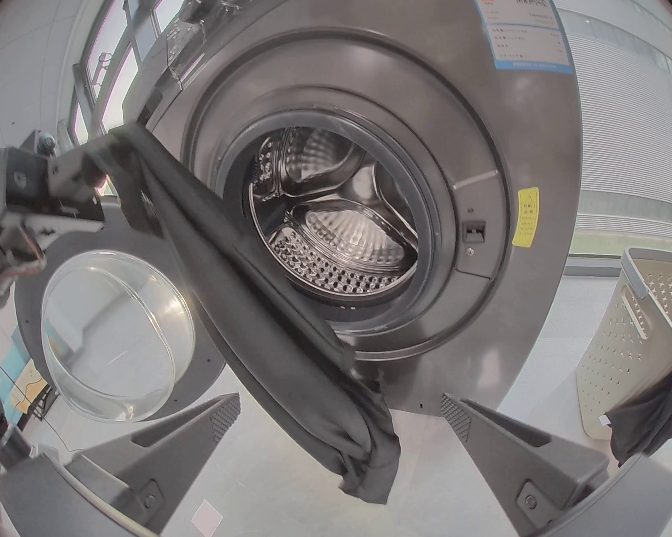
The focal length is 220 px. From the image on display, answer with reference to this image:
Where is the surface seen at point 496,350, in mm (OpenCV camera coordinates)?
(221, 108, 240)

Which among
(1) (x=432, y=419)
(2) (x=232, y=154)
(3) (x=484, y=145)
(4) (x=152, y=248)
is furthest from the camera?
(1) (x=432, y=419)

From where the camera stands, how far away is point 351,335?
34.9cm

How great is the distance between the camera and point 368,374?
395mm

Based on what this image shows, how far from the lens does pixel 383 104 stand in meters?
0.159

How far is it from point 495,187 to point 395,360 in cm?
29.1

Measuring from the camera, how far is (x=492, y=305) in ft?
0.687

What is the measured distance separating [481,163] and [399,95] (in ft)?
0.286

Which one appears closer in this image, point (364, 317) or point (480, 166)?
point (480, 166)

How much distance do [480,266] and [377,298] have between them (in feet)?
0.625

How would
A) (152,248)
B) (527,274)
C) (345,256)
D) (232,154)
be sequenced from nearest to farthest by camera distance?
1. (527,274)
2. (232,154)
3. (152,248)
4. (345,256)

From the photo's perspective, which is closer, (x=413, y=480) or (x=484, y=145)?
(x=484, y=145)

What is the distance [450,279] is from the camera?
0.734 feet

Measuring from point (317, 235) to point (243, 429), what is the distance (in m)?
0.637

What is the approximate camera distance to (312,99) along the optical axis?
0.573ft

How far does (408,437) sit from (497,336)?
35.8 cm

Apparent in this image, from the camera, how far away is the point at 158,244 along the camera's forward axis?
0.943ft

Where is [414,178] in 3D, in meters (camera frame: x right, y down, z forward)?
(0.070, -0.082, 0.182)

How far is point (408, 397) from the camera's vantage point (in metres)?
0.396

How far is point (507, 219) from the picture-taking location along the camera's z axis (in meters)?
0.160

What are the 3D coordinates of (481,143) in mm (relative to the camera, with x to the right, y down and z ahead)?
(115, -102, 140)

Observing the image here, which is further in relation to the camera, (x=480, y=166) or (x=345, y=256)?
(x=345, y=256)

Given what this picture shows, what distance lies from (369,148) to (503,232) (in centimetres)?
14.5
